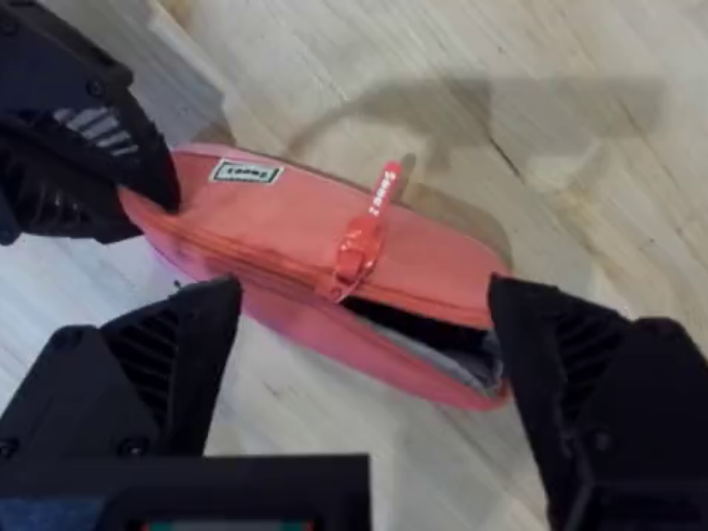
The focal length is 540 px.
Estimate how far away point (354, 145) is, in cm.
31.7
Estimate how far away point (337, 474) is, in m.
0.10
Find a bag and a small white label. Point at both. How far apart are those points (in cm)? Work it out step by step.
Bag: pixel (363, 278), depth ~ 24.5 cm
Small white label: pixel (232, 170), depth ~ 27.4 cm
Difference in the image plane ~ 8.6 cm
Depth difference = 27.4 - 24.5 = 2.9 cm
Distance = sqrt(difference in the image plane**2 + depth difference**2) = sqrt(8.6**2 + 2.9**2) = 9.1 cm
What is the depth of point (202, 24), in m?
0.31
